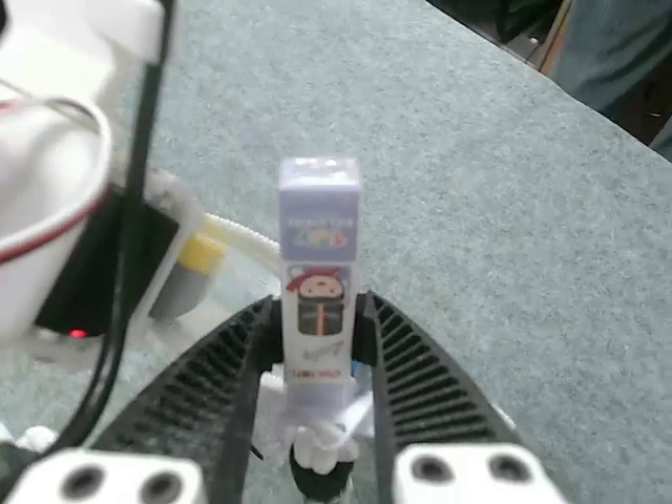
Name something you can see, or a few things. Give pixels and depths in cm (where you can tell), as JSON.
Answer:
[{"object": "pouch", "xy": [225, 252]}, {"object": "lilac rectangular eraser-like stick", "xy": [318, 305], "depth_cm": 12.3}]

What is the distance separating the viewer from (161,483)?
7.4 cm

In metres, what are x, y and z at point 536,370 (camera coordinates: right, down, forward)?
(0.137, 0.082, 0.321)

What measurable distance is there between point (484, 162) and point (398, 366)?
13.83 inches

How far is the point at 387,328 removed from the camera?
0.395 ft

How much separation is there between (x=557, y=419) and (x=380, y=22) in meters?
0.434

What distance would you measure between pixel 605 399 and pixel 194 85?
0.442m

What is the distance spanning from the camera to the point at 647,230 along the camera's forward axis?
14.95 inches

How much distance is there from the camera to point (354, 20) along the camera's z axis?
1.757 feet

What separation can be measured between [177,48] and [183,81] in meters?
0.055

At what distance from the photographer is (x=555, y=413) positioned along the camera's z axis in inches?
12.04

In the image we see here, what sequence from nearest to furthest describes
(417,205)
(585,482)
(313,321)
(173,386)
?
(173,386), (313,321), (585,482), (417,205)

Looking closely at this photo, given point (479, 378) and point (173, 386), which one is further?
point (479, 378)

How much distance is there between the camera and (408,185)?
407 millimetres

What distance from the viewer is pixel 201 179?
0.412 metres

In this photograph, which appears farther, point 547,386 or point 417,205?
point 417,205

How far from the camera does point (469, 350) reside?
1.078 feet

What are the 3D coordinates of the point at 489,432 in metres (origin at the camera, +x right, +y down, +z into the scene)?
(0.029, 0.033, 0.086)
